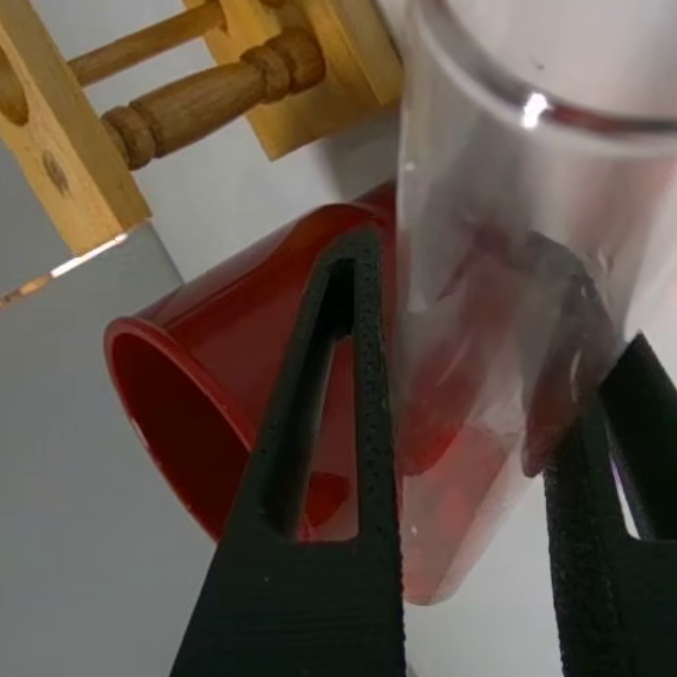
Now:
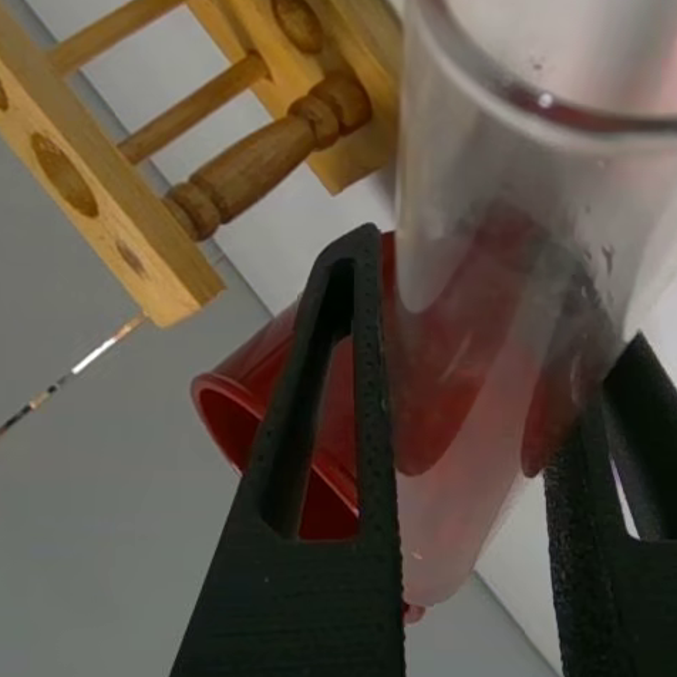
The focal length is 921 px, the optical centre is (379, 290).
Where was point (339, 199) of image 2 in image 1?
[278, 166]
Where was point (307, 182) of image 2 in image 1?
[246, 150]
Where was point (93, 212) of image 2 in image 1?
[22, 120]
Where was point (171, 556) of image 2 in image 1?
[45, 524]
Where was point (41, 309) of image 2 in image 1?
out of view
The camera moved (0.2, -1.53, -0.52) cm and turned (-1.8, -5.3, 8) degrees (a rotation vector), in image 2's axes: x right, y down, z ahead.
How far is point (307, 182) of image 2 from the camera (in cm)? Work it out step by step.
Match in image 1: (246, 150)
Lens distortion: small
Without the rotation = (246, 150) rotated by (1.8, 5.3, -8) degrees = (311, 136)
Parallax in y = 136 - 182 = -46 px
Pixels from centre = 136 - 290 = -154 px
Depth = (focal length × move down - pixels from centre × move ahead) / parallax = (921 × (-1.53) - (-154) × (-0.52)) / (-46) = (-1409.13 - 80.08) / (-46) = -1489.21 / (-46) = 32.4 cm
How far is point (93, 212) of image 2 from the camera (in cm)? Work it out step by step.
Match in image 1: (22, 120)
Lens distortion: small
Without the rotation = (22, 120) rotated by (1.8, 5.3, -8) degrees = (94, 140)
Parallax in y = 140 - 212 = -72 px
Pixels from centre = 140 - 290 = -150 px
Depth = (focal length × move down - pixels from centre × move ahead) / parallax = (921 × (-1.53) - (-150) × (-0.52)) / (-72) = (-1409.13 - 78) / (-72) = -1487.13 / (-72) = 20.7 cm
